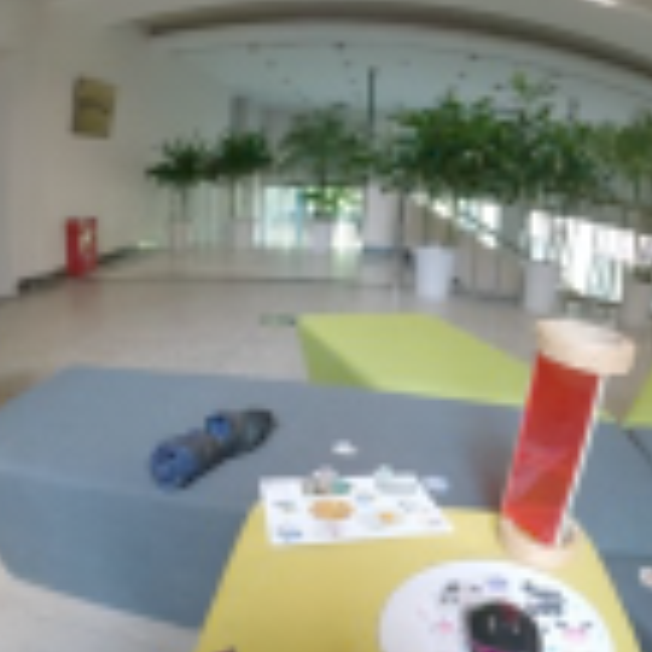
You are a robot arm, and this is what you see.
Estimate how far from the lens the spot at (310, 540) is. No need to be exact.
531mm
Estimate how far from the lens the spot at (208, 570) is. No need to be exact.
759mm
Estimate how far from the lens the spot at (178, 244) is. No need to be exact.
6382mm
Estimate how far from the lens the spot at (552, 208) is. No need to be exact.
4474mm
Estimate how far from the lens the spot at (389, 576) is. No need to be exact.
479mm
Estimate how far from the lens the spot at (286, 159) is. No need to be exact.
5947mm
